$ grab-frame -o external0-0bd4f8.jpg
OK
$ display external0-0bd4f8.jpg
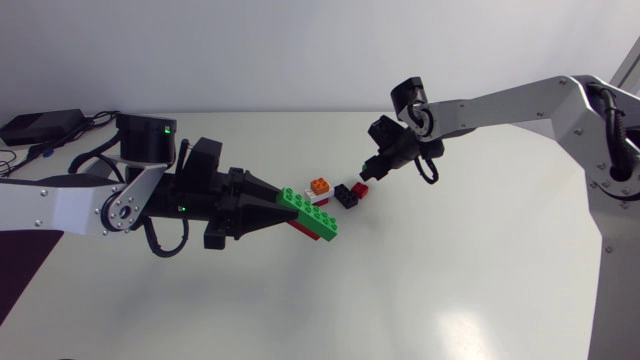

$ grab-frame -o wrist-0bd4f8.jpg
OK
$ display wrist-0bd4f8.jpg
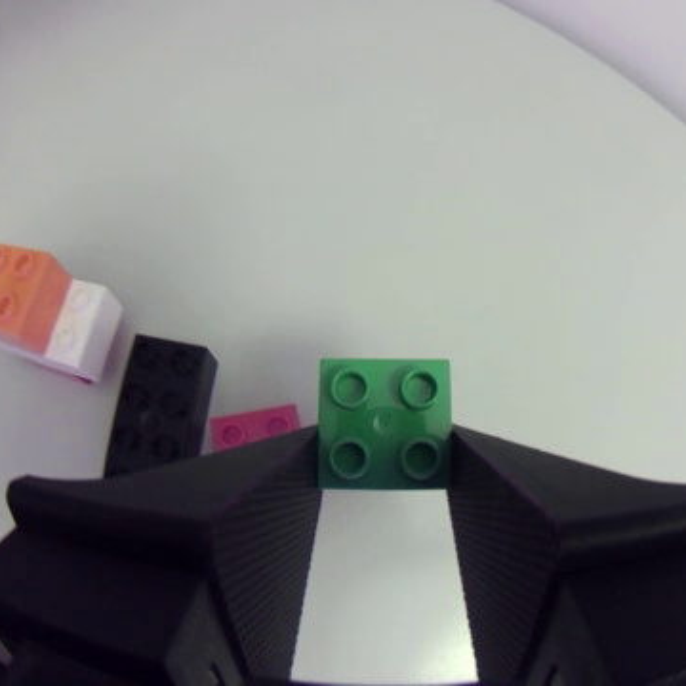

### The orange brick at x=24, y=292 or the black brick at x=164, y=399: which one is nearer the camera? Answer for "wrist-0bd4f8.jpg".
the orange brick

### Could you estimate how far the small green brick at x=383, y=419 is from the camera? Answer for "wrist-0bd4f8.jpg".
99mm

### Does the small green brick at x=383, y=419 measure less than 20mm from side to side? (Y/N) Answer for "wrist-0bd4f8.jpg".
N

